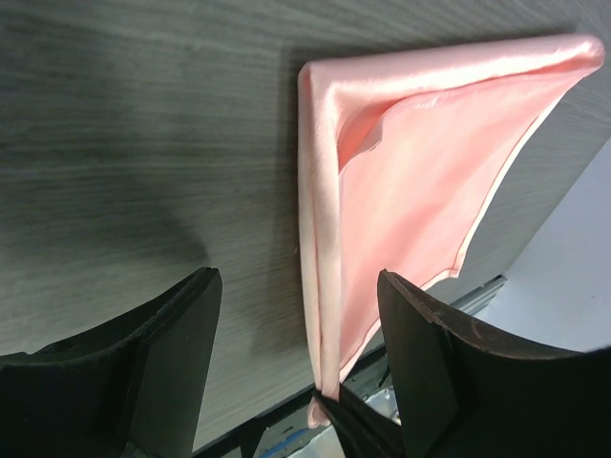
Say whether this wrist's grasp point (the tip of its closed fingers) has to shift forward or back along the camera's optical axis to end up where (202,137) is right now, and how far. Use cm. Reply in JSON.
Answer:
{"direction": "back", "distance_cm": 3.0}

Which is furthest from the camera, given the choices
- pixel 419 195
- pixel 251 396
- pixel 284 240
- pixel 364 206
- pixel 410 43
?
pixel 251 396

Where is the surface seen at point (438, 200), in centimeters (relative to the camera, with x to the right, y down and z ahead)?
(9.7, -2.2, 27.3)

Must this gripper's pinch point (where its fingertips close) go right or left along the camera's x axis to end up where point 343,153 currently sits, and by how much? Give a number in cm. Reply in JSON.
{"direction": "right", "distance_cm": 1.9}

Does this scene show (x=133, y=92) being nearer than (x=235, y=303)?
Yes

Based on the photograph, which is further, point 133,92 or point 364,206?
point 364,206

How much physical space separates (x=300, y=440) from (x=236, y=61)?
423 mm

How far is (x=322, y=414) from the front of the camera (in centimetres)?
25.2

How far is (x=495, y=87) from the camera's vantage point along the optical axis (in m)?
0.21

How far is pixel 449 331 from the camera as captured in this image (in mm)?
81

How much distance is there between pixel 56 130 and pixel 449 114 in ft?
0.60

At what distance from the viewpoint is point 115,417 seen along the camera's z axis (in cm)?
6.6

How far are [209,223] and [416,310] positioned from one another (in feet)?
0.27

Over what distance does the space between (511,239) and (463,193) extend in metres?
0.32

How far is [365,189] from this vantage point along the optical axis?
0.20m

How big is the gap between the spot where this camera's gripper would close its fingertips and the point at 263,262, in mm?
36

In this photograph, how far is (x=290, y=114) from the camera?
137 millimetres

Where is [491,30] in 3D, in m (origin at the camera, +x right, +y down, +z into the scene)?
(0.094, -0.103, 0.189)

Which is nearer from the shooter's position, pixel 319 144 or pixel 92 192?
pixel 92 192

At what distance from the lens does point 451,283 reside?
18.44 inches

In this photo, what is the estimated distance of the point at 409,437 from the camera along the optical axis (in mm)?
107

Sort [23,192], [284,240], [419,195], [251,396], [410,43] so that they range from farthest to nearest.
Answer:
[251,396] > [419,195] > [284,240] > [410,43] > [23,192]

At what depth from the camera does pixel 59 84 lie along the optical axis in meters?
0.09

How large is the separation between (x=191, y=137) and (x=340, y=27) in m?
0.06

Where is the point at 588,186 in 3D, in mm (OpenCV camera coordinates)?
(480, -76, 630)

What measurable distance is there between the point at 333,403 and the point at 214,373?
79 mm

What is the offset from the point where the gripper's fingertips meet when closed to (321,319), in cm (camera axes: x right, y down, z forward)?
(1.1, 2.9, 5.2)
